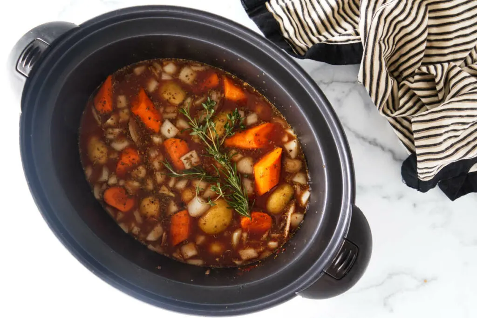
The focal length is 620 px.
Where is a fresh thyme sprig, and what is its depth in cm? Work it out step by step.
Pixel: (220, 157)
Edge pixels: (202, 103), (244, 216)
Apparent size = sqrt((244 - 202)^2 + (216 - 103)^2) = 121 px
Actual size ≈ 12.1 cm
Depth = focal length * actual size / apparent size = 620 * 12.1 / 121 = 62.0 cm
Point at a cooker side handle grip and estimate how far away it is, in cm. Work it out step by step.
Pixel: (345, 261)
Edge pixels: (319, 299), (368, 223)
Apparent size = sqrt((368 - 319)^2 + (299 - 223)^2) = 90 px
Actual size ≈ 8.1 cm
Depth = focal length * actual size / apparent size = 620 * 8.1 / 90 = 55.8 cm
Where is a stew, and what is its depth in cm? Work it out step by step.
Pixel: (194, 162)
Edge pixels: (91, 97), (295, 229)
Apparent size = sqrt((295 - 91)^2 + (229 - 97)^2) = 243 px
Actual size ≈ 25.1 cm
Depth = focal length * actual size / apparent size = 620 * 25.1 / 243 = 64.0 cm
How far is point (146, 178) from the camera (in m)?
0.634
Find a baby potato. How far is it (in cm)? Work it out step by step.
Pixel: (216, 218)
Edge pixels: (204, 231), (228, 204)
Apparent size = sqrt((228 - 204)^2 + (231 - 204)^2) = 36 px
Actual size ≈ 3.7 cm
Depth = focal length * actual size / apparent size = 620 * 3.7 / 36 = 63.7 cm
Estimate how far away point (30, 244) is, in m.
0.666
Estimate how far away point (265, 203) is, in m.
0.633
